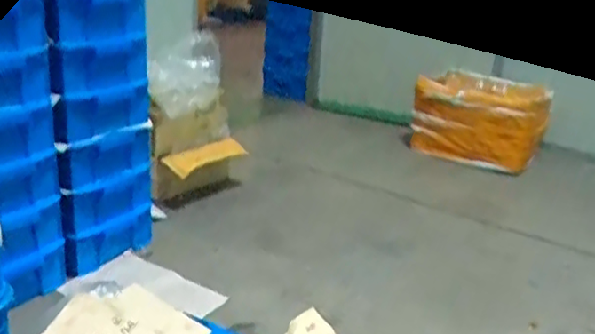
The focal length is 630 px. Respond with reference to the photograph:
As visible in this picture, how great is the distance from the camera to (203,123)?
174.4 cm

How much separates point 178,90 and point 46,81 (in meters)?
0.506

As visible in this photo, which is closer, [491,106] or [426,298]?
[426,298]

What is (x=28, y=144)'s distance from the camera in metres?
1.155

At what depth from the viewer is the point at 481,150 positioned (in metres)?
1.890

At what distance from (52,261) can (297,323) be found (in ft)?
1.994

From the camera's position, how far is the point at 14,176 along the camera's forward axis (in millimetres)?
1159

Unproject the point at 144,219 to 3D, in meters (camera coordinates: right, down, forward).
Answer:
(-0.357, 0.123, 1.459)

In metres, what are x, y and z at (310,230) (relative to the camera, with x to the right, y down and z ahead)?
(0.040, 0.195, 1.920)

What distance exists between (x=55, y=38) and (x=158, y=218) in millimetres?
595

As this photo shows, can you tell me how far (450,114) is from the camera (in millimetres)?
1738

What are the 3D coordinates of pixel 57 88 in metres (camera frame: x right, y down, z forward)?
(-0.463, -0.151, 1.205)

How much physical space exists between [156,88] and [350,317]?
75.4 cm

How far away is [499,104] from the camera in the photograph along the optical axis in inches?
62.13

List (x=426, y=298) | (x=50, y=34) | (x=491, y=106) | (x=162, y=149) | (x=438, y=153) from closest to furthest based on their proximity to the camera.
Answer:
(x=50, y=34)
(x=426, y=298)
(x=491, y=106)
(x=162, y=149)
(x=438, y=153)

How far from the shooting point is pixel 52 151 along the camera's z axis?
3.943 feet

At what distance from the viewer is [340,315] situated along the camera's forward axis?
145.3cm

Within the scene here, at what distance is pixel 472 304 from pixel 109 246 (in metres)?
0.811

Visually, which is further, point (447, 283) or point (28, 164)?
point (447, 283)

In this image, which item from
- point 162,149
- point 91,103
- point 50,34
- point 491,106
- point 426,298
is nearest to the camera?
point 50,34

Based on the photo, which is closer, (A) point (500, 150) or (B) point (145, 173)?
(B) point (145, 173)

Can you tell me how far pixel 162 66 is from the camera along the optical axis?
1.581m

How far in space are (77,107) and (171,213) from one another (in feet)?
1.550
